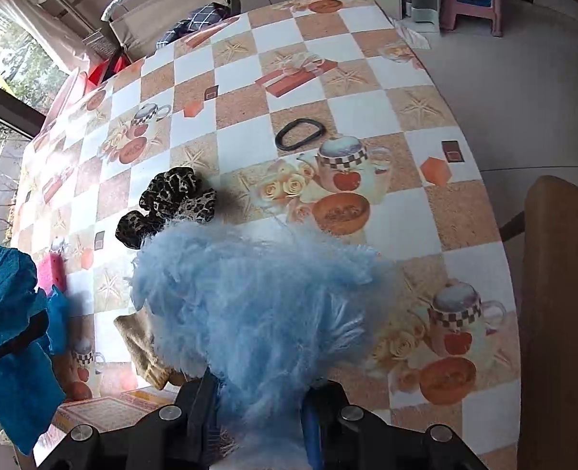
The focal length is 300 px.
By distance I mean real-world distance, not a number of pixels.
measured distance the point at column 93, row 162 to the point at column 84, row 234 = 4.8 inches
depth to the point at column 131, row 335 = 8.7 inches
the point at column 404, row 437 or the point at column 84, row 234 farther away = the point at column 84, row 234
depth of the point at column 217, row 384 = 3.3 inches
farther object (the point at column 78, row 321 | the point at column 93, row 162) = the point at column 93, row 162
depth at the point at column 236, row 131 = 12.7 inches
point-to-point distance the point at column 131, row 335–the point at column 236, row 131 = 9.5 inches
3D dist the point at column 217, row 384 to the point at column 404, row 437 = 2.4 inches
